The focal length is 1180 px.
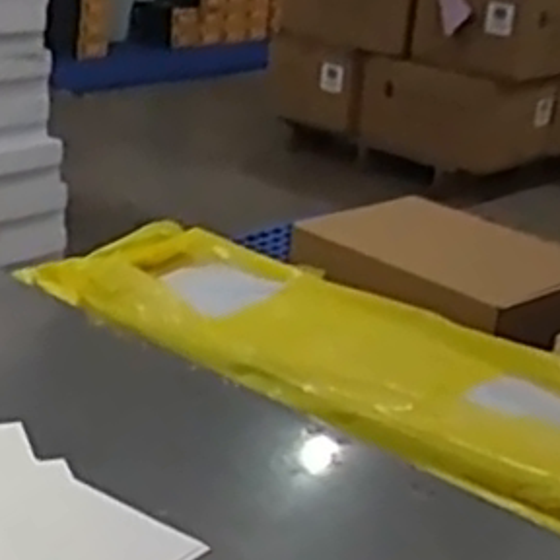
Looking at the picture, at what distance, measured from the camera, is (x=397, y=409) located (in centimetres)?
121.8

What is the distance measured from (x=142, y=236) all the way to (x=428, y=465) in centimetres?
64.6

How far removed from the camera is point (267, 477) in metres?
1.150

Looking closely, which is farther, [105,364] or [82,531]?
[105,364]

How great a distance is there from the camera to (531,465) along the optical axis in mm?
1109

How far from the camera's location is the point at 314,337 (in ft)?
4.520

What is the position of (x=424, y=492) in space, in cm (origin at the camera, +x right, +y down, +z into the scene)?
(13.6, 20.0, 110.0)

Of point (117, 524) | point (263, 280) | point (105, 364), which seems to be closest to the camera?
point (117, 524)

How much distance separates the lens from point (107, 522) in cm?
100.3

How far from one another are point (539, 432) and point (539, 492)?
0.206 feet

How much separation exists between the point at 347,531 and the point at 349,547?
0.049 ft

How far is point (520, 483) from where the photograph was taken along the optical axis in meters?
1.109

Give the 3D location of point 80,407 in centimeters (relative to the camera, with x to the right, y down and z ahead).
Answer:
(-21.2, 13.5, 124.3)

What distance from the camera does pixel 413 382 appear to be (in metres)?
1.385

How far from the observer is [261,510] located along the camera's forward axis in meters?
1.123

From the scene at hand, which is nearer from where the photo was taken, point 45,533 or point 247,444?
point 45,533

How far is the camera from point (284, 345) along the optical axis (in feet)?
4.551

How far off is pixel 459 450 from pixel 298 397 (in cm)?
19.2

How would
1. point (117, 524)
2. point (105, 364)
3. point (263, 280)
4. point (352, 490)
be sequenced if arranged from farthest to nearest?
point (263, 280) > point (105, 364) > point (352, 490) > point (117, 524)

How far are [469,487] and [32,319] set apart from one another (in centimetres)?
53.9

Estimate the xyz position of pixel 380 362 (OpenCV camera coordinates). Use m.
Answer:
(0.117, 0.098, 1.388)

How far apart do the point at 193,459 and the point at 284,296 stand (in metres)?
0.266

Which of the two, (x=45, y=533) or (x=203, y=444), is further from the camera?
(x=203, y=444)
